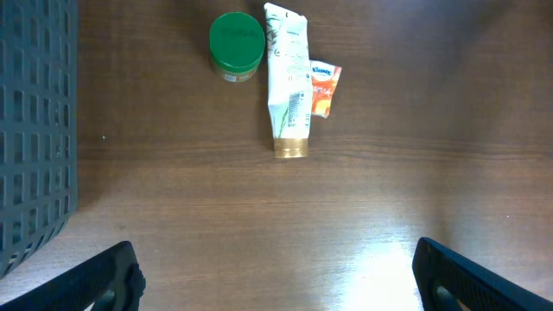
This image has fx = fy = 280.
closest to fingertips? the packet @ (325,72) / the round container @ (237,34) round container
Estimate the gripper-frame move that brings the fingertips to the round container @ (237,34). left 1.9 inches, then up 2.2 inches, then forward 11.3 inches
